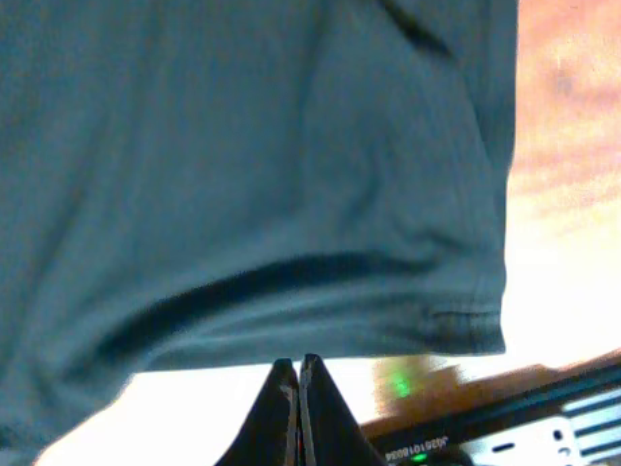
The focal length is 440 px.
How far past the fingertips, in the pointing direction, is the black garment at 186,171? 6.7 in
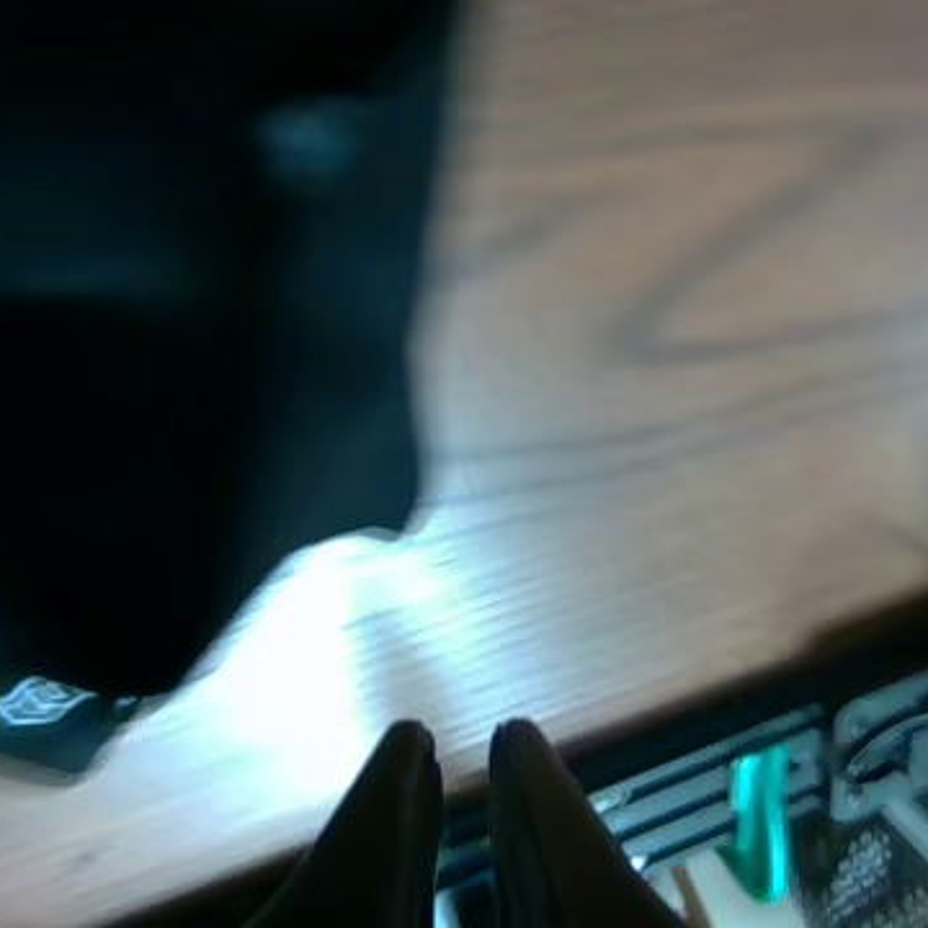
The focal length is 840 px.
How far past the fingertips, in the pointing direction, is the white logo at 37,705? 4.3 in
